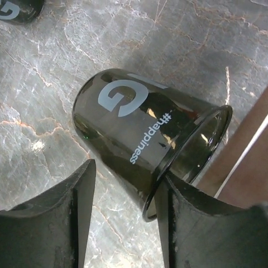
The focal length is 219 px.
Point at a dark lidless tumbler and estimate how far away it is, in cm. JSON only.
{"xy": [139, 131], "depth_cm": 11.8}
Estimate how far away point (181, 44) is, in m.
0.183
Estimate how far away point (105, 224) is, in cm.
22.4
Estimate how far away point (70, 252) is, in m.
0.077
